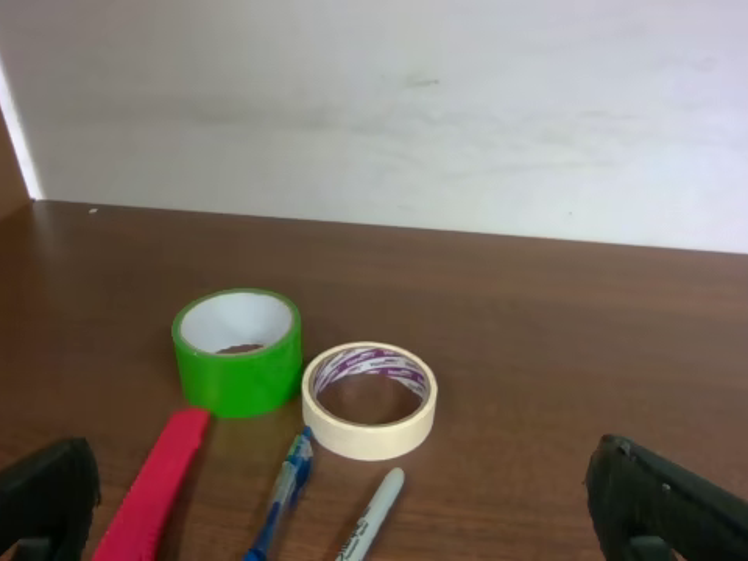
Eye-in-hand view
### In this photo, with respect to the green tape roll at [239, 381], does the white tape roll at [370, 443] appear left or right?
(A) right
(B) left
A

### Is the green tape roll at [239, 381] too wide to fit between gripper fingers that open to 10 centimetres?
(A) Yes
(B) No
B

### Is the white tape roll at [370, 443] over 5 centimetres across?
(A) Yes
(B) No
A

